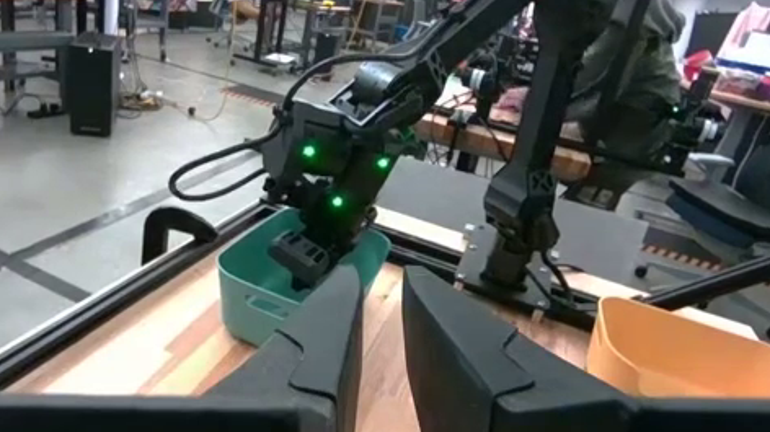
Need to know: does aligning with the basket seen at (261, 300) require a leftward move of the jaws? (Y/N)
Y

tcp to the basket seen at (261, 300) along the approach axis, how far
13.8 in

